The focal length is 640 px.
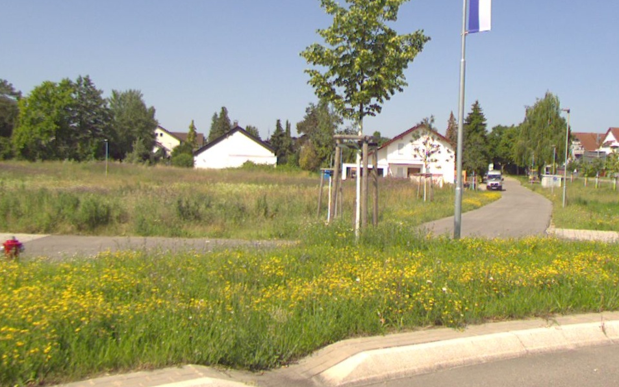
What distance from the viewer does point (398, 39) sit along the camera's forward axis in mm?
9485

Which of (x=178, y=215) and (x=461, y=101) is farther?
(x=178, y=215)

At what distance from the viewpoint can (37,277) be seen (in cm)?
640

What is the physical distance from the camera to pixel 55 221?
59.2 ft

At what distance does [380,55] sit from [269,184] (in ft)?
150

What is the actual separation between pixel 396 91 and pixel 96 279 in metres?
5.42

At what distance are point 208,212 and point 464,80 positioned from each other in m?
10.3

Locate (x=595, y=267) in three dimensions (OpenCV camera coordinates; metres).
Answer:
(3.33, 0.82, 7.49)

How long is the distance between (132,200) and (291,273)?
15.4 meters

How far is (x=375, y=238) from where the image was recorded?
938 cm

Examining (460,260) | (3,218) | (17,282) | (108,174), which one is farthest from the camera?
(108,174)

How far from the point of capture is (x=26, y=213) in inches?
716

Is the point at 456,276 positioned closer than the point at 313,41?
Yes

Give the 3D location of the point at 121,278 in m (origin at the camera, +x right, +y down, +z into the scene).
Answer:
(-1.80, 0.78, 6.18)

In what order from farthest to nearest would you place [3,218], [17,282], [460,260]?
[3,218], [460,260], [17,282]

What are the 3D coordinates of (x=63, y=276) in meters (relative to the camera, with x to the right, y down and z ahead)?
(-2.20, 0.72, 5.81)

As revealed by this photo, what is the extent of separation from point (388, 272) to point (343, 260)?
1.16 m

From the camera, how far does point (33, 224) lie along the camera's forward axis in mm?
17615

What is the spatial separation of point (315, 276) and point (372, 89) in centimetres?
319

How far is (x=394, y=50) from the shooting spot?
8951 millimetres

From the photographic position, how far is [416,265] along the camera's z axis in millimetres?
7265

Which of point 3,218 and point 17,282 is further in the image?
point 3,218

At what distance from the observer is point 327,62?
1008 cm
